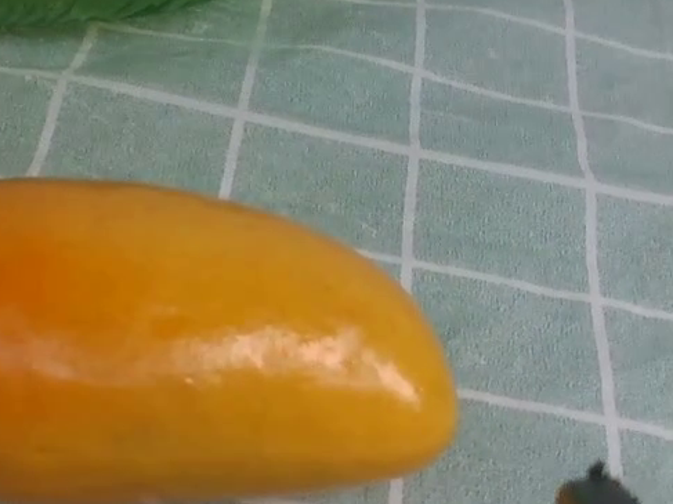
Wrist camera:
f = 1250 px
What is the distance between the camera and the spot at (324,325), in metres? Around 0.219 metres
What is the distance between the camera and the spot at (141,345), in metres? Around 0.206 metres
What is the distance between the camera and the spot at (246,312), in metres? Around 0.214 metres
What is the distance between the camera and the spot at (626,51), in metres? Around 0.398 metres
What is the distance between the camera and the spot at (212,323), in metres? Around 0.211 metres
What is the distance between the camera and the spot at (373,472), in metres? Around 0.231 metres
